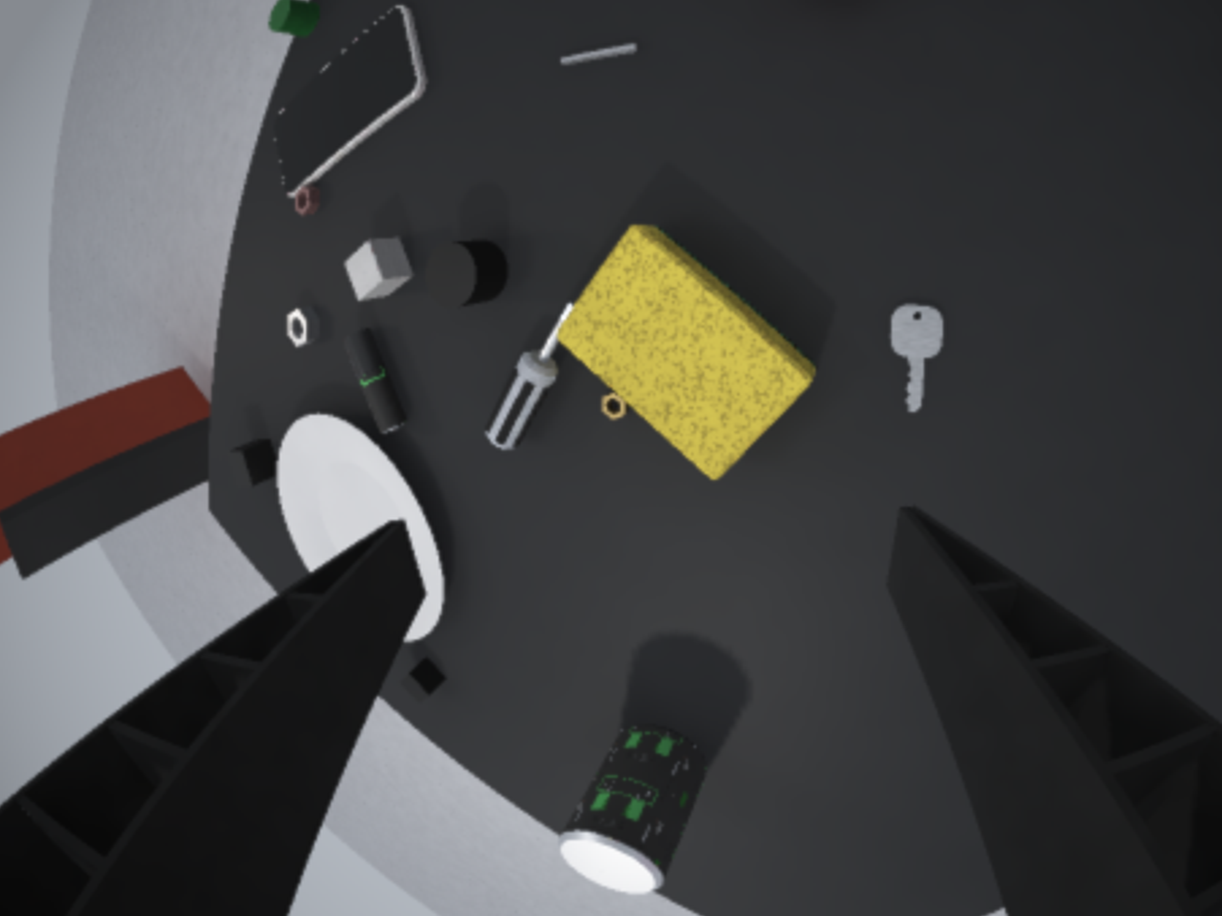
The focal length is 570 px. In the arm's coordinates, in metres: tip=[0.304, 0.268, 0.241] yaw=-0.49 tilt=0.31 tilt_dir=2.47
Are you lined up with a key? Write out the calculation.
Key: at (917, 342)
Going straight down, the gripper lands at: (782, 372)
Offset right in the picture ≈ 0.060 m
Offset up in the picture ≈ 0.011 m
Picture right, in the arm's axes = (cos(yaw), sin(yaw)) = (cos(-0.49), sin(-0.49)) = (0.882, -0.471)
Picture up, in the arm's axes = (-sin(yaw), cos(yaw)) = (0.471, 0.882)
Move = offset right * picture right + offset up * picture up = 0.060 * (0.882, -0.471) + 0.011 * (0.471, 0.882) = (0.058, -0.019) m
New position = tip + move = (0.304, 0.268) + (0.058, -0.019) = (0.362, 0.249) m
Distance to move = sqrt(0.058^2 + (-0.019)^2) = 0.061 m
Lined up (within 0.02 m)? 0.061 >= 0.02, so no
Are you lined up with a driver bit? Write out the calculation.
Driver bit: at (600, 52)
Going straight down, the gripper lands at: (782, 372)
Offset right in the picture ≈ -0.092 m
Offset up in the picture ≈ 0.163 m
Picture right, in the arm's axes = (cos(yaw), sin(yaw)) = (cos(-0.49), sin(-0.49)) = (0.882, -0.471)
Picture up, in the arm's axes = (-sin(yaw), cos(yaw)) = (0.471, 0.882)
Move = offset right * picture right + offset up * picture up = -0.092 * (0.882, -0.471) + 0.163 * (0.471, 0.882) = (-0.004, 0.187) m
New position = tip + move = (0.304, 0.268) + (-0.004, 0.187) = (0.300, 0.455) m
Distance to move = sqrt((-0.004)^2 + 0.187^2) = 0.187 m
Lined up (within 0.02 m)? 0.187 >= 0.02, so no
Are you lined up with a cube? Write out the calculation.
Cube: at (377, 269)
Going straight down, the gripper lands at: (782, 372)
Offset right in the picture ≈ -0.235 m
Offset up in the picture ≈ 0.060 m
Picture right, in the arm's axes = (cos(yaw), sin(yaw)) = (cos(-0.49), sin(-0.49)) = (0.882, -0.471)
Picture up, in the arm's axes = (-sin(yaw), cos(yaw)) = (0.471, 0.882)
Move = offset right * picture right + offset up * picture up = -0.235 * (0.882, -0.471) + 0.060 * (0.471, 0.882) = (-0.179, 0.164) m
New position = tip + move = (0.304, 0.268) + (-0.179, 0.164) = (0.125, 0.432) m
Distance to move = sqrt((-0.179)^2 + 0.164^2) = 0.243 m
Lined up (within 0.02 m)? 0.243 >= 0.02, so no
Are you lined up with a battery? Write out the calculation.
Battery: at (375, 380)
Going straight down, the gripper lands at: (782, 372)
Offset right in the picture ≈ -0.264 m
Offset up in the picture ≈ -0.011 m
Picture right, in the arm's axes = (cos(yaw), sin(yaw)) = (cos(-0.49), sin(-0.49)) = (0.882, -0.471)
Picture up, in the arm's axes = (-sin(yaw), cos(yaw)) = (0.471, 0.882)
Move = offset right * picture right + offset up * picture up = -0.264 * (0.882, -0.471) + (-0.011) * (0.471, 0.882) = (-0.238, 0.115) m
New position = tip + move = (0.304, 0.268) + (-0.238, 0.115) = (0.066, 0.383) m
Distance to move = sqrt((-0.238)^2 + 0.115^2) = 0.264 m
Lined up (within 0.02 m)? 0.264 >= 0.02, so no
